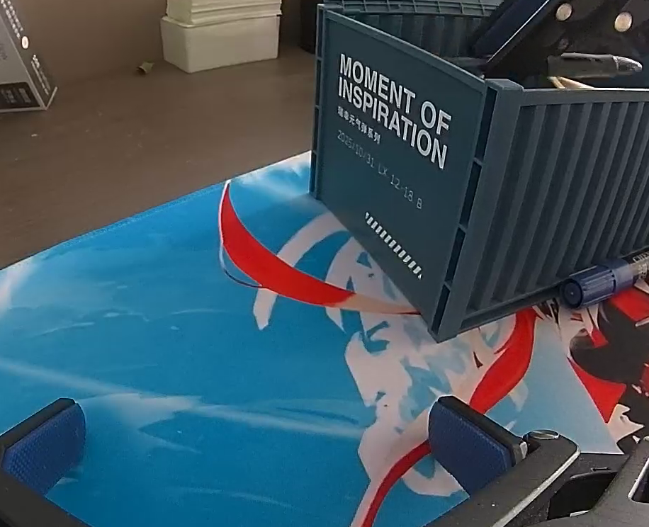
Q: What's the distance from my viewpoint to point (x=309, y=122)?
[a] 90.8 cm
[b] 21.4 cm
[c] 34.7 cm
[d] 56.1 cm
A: [c]
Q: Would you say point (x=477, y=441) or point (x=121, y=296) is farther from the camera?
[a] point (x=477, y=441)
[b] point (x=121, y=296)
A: [b]
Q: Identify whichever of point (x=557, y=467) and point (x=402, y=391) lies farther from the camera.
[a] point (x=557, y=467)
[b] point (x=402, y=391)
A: [b]
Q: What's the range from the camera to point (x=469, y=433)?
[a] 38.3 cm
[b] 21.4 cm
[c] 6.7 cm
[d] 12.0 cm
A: [d]
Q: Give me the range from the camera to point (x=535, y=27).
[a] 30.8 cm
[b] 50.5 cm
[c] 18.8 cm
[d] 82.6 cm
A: [c]
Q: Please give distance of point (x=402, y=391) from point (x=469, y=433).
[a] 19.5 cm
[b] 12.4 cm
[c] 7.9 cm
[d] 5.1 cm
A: [d]
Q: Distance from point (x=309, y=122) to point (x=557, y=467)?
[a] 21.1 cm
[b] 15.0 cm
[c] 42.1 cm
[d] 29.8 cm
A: [d]
